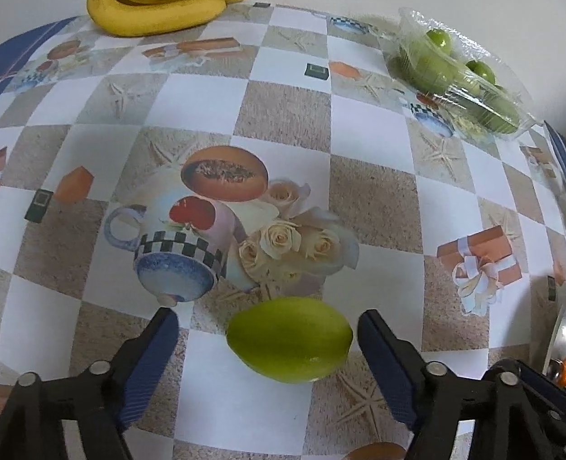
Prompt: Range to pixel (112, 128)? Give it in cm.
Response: 16.3

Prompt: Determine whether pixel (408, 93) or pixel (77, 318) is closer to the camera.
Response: pixel (77, 318)

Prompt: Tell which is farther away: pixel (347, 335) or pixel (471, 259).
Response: pixel (471, 259)

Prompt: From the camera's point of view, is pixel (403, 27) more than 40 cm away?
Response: no

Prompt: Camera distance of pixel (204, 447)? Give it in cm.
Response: 10.3

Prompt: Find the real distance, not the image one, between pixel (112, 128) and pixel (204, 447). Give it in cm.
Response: 20.8

